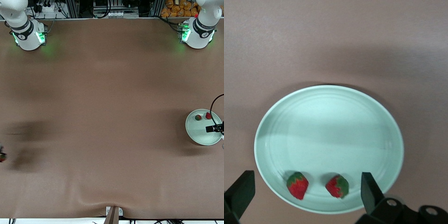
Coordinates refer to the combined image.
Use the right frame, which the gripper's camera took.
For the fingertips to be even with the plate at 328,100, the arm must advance 0.08 m.
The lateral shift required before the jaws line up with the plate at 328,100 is 0.02 m to the right.
